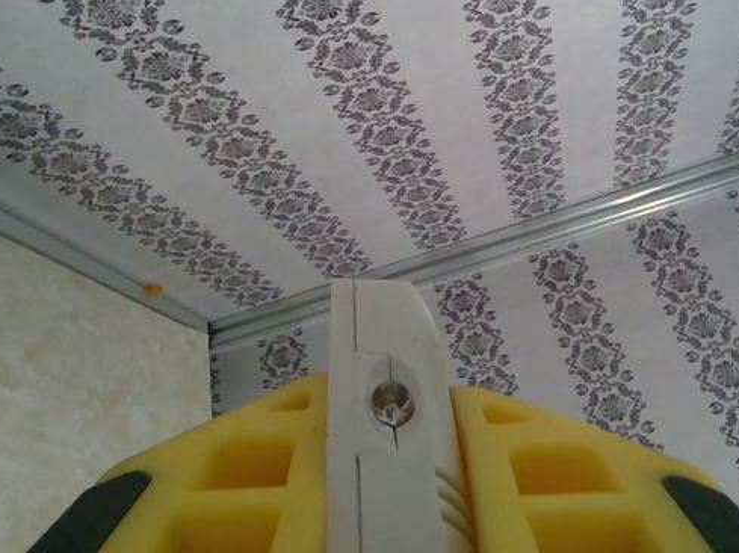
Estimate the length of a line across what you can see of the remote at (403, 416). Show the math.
Physical size ≈ 1.6 cm
Edges: (328, 416), (454, 416)
Size in the image = 454 - 328 = 126 px
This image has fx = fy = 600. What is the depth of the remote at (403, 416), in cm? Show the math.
Distance = focal length · physical size / size in the image = 600 · 1.6 / 126 = 7.6 cm
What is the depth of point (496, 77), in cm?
56.0
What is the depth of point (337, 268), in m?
0.815
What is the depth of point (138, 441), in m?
0.598
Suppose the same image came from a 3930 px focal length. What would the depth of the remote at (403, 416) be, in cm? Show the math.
Distance = focal length · physical size / size in the image = 3930 · 1.6 / 126 = 49.9 cm
